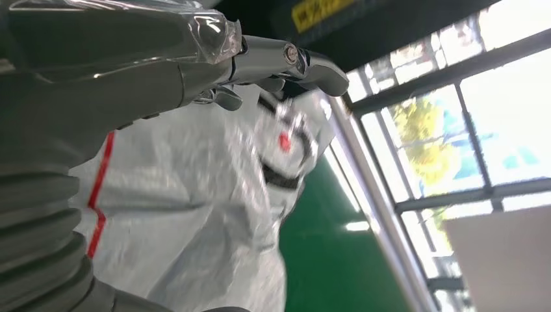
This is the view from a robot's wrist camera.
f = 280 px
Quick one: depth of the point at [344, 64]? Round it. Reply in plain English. From where the picture was taken, the point at [344, 64] is about 0.27 meters away.
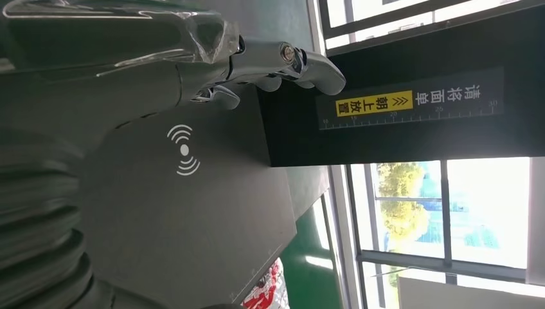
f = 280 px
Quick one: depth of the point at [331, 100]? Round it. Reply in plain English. From where the picture was taken, the point at [331, 100] is about 0.33 meters away.
